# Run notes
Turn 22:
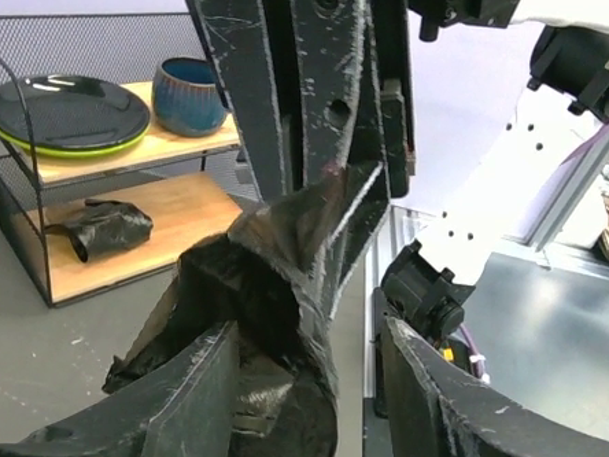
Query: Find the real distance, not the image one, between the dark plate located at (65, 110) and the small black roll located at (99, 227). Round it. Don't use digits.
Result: Six inches
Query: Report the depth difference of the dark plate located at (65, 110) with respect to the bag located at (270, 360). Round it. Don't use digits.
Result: Fourteen inches
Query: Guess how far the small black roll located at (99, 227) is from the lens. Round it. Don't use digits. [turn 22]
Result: Twenty-four inches
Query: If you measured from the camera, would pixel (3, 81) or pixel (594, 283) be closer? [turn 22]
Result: Pixel (3, 81)
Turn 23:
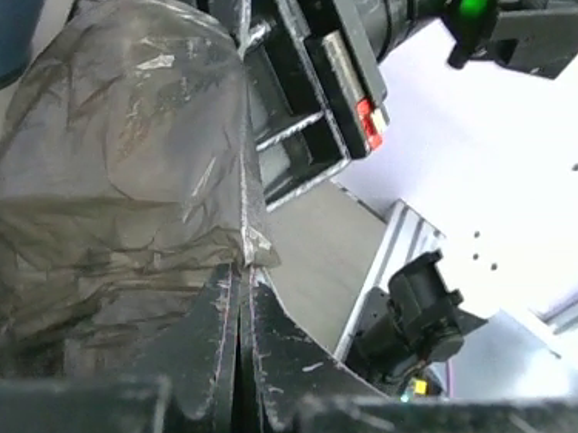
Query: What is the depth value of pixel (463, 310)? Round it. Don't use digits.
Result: Twenty-three inches
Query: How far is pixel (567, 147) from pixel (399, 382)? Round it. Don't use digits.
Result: Sixteen inches
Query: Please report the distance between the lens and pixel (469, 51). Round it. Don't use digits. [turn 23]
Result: Twelve inches
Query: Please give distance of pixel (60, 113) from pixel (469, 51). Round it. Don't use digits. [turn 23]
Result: Eight inches
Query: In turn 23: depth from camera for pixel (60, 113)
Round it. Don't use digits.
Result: Eight inches
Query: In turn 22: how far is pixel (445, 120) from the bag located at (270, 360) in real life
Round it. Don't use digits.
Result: Twenty-eight inches
